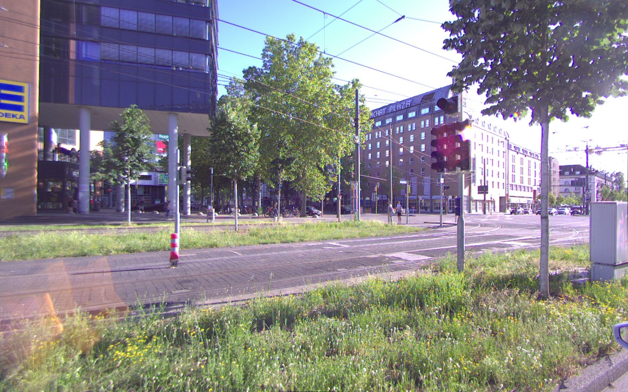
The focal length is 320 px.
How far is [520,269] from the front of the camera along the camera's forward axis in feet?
23.3

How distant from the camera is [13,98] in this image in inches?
962

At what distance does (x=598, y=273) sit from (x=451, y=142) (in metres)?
3.59

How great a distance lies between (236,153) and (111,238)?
624 centimetres

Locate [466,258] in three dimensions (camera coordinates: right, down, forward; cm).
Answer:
(402, 154, 859)

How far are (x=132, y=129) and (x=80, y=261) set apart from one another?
16.2m

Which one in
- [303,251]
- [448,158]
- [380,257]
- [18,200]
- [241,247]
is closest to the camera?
[448,158]

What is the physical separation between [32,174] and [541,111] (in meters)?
32.7

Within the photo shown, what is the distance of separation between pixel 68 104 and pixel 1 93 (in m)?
5.38

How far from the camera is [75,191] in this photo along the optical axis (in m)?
32.9

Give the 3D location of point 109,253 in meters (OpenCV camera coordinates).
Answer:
(-6.35, 1.61, 9.87)

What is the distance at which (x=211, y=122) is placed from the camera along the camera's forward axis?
15.4m

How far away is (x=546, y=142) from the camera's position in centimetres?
481

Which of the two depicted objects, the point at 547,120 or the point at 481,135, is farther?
the point at 481,135

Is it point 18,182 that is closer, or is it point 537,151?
point 537,151

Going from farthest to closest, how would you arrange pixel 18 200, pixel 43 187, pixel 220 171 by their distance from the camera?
pixel 43 187 → pixel 18 200 → pixel 220 171

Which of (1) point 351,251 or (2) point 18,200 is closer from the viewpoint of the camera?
(1) point 351,251

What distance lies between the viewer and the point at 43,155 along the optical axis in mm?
36531

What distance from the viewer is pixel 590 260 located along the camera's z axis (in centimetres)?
585

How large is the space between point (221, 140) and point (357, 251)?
27.8 ft

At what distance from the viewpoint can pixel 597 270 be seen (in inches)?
231

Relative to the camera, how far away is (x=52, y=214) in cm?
2559

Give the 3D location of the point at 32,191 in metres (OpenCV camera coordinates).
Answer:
(-22.25, -0.55, 25.22)
